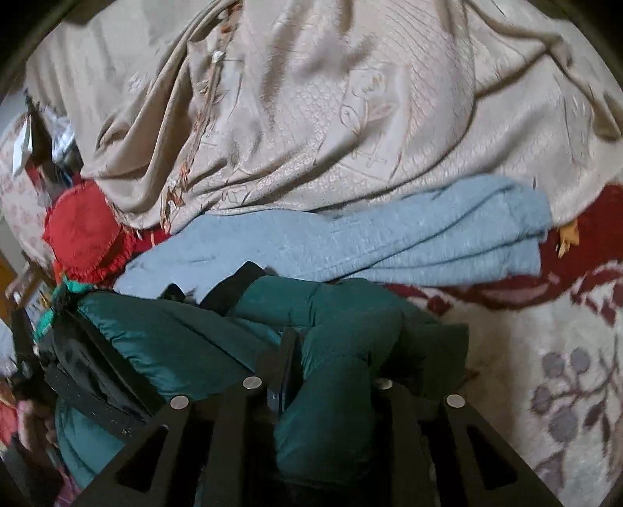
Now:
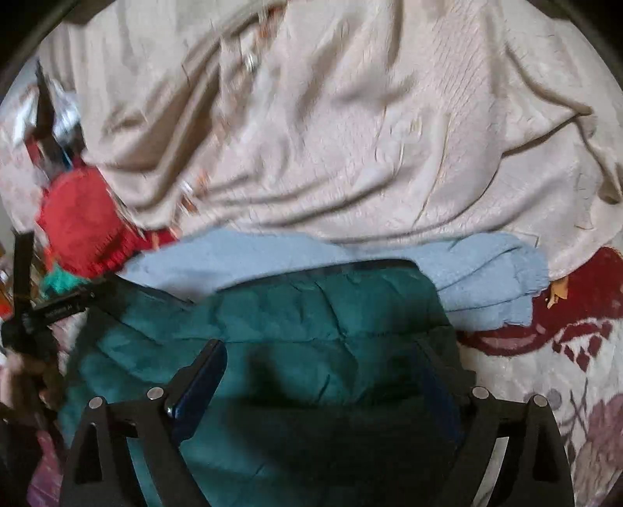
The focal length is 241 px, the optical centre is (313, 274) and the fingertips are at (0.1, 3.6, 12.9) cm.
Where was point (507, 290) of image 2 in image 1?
[504, 231]
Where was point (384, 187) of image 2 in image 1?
[356, 147]
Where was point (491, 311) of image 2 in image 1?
[488, 257]
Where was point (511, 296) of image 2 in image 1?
[509, 238]
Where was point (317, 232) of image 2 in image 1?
[294, 202]
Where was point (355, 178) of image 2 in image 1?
[325, 142]
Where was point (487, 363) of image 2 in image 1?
[490, 319]
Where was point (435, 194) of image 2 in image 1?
[409, 145]
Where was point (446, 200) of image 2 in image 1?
[421, 148]
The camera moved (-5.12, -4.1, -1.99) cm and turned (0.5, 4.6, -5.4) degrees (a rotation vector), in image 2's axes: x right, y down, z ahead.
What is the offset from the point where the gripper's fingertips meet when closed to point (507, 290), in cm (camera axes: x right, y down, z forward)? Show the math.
Match in image 1: (504, 231)
Lens distortion: too large to triangulate
Depth by eye ≈ 20.8 cm
Right of the camera ≈ 22.3 cm
Down from the camera ≈ 1.9 cm
Offset = (right, down, depth) - fingertips = (22.3, 1.9, 20.8) - (0.1, 3.6, 12.9) = (22.2, -1.7, 7.9) cm
Between the fingers? no
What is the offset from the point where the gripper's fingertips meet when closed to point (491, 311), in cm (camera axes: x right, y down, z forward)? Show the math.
Match in image 1: (488, 257)
Lens distortion: too large to triangulate
Depth by eye ≈ 21.8 cm
Right of the camera ≈ 20.5 cm
Down from the camera ≈ 4.2 cm
Offset = (right, down, depth) - fingertips = (20.5, 4.2, 21.8) - (0.1, 3.6, 12.9) = (20.4, 0.6, 8.9) cm
Between the fingers? no
